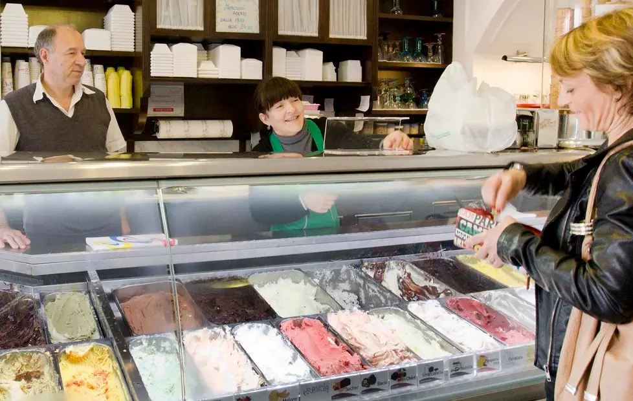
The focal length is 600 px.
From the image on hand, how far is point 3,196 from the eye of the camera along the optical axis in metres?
1.60

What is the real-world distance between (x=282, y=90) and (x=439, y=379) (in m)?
1.80

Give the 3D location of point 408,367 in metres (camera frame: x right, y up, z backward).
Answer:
(0.25, -0.46, -1.64)

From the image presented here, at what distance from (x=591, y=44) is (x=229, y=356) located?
4.04 ft

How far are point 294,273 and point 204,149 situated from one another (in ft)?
9.98

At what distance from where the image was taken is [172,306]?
1.69m

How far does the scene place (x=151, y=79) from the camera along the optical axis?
173 inches

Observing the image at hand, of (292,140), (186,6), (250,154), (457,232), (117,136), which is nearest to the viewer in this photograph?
(457,232)

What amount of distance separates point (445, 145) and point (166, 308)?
3.90 ft

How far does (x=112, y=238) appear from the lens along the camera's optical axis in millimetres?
1720

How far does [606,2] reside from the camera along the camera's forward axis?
2510 mm

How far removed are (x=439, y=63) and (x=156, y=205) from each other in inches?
182

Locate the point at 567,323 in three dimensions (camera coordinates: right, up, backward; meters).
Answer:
(0.52, -0.25, -1.23)

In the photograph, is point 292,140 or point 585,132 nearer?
point 585,132

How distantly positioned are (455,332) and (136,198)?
1.09 m

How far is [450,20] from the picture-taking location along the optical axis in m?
5.77

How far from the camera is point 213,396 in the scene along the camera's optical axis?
151 cm

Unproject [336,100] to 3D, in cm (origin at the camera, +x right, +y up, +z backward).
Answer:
(18, 92, -547)

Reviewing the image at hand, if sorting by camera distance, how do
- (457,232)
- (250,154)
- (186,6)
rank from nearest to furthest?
(457,232), (250,154), (186,6)

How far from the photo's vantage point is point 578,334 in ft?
3.88

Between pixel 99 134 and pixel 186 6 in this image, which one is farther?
pixel 186 6

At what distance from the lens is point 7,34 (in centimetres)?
409

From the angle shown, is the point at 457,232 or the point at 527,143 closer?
the point at 457,232
